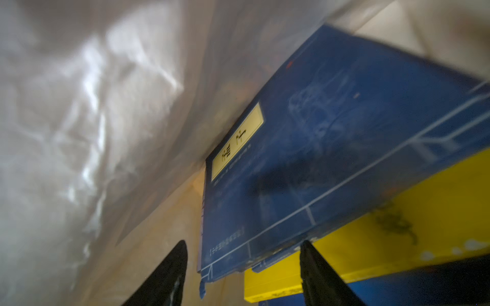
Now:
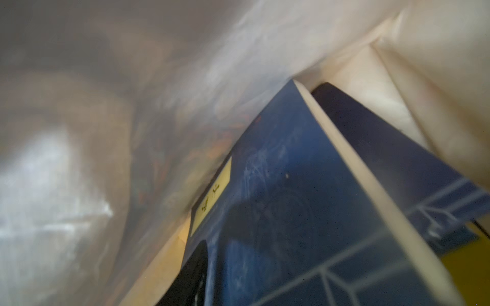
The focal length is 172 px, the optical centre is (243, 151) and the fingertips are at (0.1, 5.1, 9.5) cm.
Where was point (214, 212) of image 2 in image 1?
[247, 151]
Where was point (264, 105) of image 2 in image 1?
[294, 50]
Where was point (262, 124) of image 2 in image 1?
[299, 67]
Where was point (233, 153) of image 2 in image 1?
[259, 99]
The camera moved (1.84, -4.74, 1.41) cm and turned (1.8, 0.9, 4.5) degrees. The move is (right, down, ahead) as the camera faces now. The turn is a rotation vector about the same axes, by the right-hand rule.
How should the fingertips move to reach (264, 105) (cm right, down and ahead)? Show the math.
In image 1: (294, 50)
Lens distortion: small
With the camera's turn undone = (294, 50) rotated by (-1.8, -0.9, -4.5) degrees = (283, 54)
Disparity in y = 54 - 105 = -51 px
Pixels from centre = 54 - 151 = -97 px
Depth = (focal length * move down - pixels from centre * move ahead) / disparity = (172 * (-4.74) - (-97) * 1.41) / (-51) = (-815.28 - (-136.77)) / (-51) = -678.51 / (-51) = 13.3 cm
Right of the camera ≈ 1.6 cm
Down from the camera ≈ -3.3 cm
Offset = (right, down, depth) - fingertips = (1.6, -3.3, 13.3) - (0.1, 5.1, 9.5) = (1.5, -8.4, 3.8) cm
Would the fingertips close on that exact spot? no
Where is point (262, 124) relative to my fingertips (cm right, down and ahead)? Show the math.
In image 1: (299, 67)
Lens distortion: small
With the camera's turn undone = (299, 67) rotated by (-1.8, -0.9, -4.5) degrees = (289, 70)
Disparity in y = 70 - 124 = -54 px
Pixels from centre = 70 - 151 = -81 px
Depth = (focal length * move down - pixels from centre * move ahead) / disparity = (172 * (-4.74) - (-81) * 1.41) / (-54) = (-815.28 - (-114.21)) / (-54) = -701.07 / (-54) = 13.0 cm
Right of the camera = (x - centre x) * depth / focal length = (262 - 243) * 13.0 / 172 = 1.4 cm
Down from the camera = (y - centre y) * depth / focal length = (124 - 151) * 13.0 / 172 = -2.0 cm
Offset = (right, down, depth) - fingertips = (1.4, -2.0, 13.0) - (0.1, 5.1, 9.5) = (1.3, -7.1, 3.5) cm
Would the fingertips close on that exact spot? no
